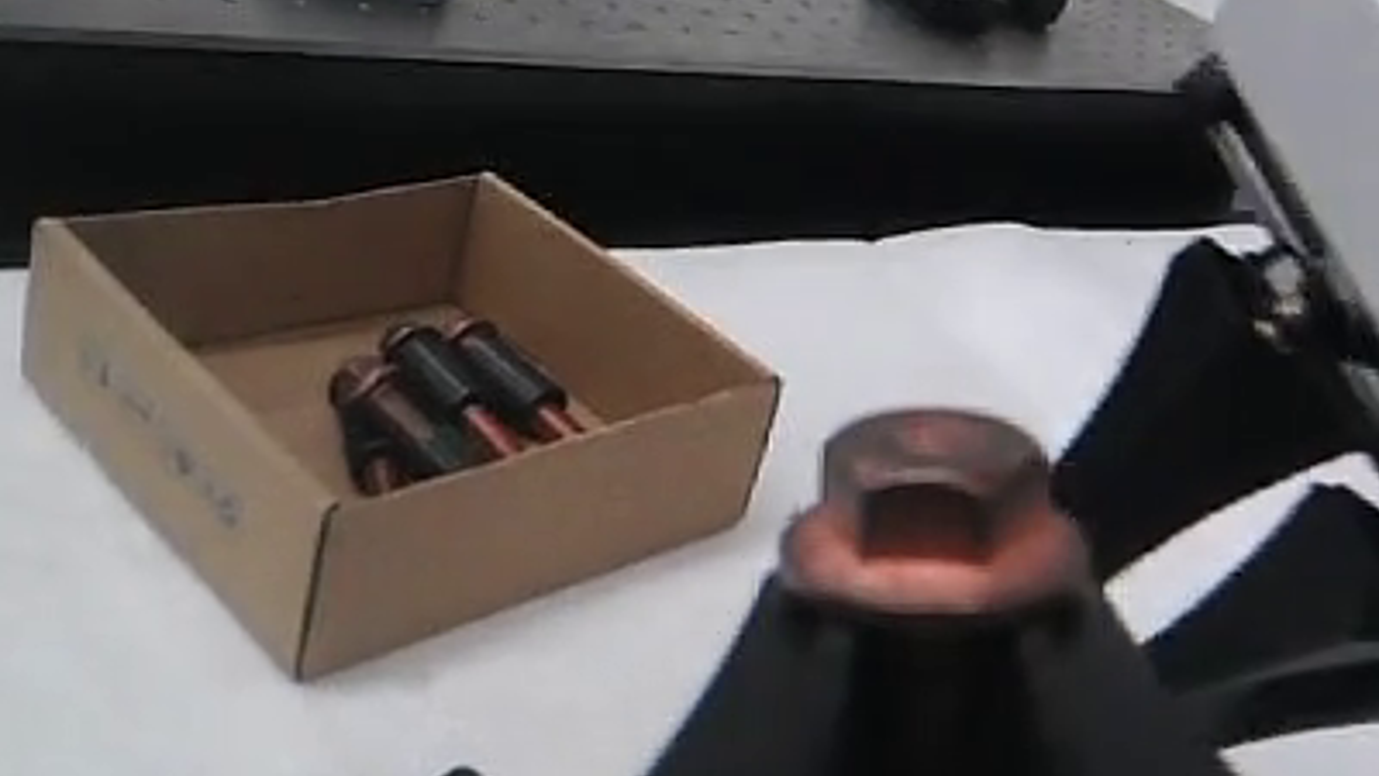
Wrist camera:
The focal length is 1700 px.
**Question:** how far away is the cardboard box at pixel column 208, row 439 from the camera in this shot
Roughly is fine.
**Answer:** approx. 40 centimetres

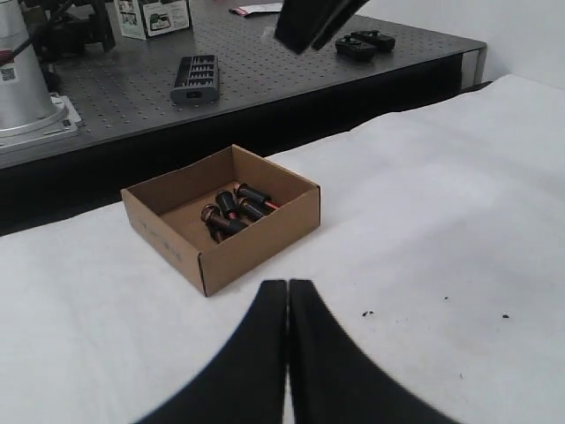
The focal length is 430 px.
**Question:** how far away is the cardboard box at pixel column 163, row 205 from the camera in this shot
Roughly is fine.
**Answer:** approx. 49 centimetres

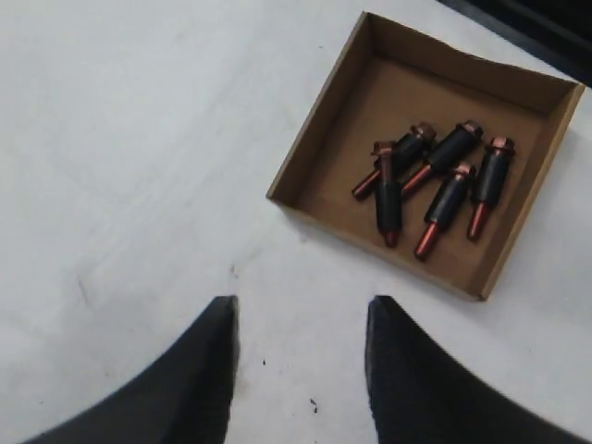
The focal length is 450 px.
**Question:** how far away is the cardboard box from the camera in this shot
Roughly is fine.
**Answer:** approx. 34 centimetres

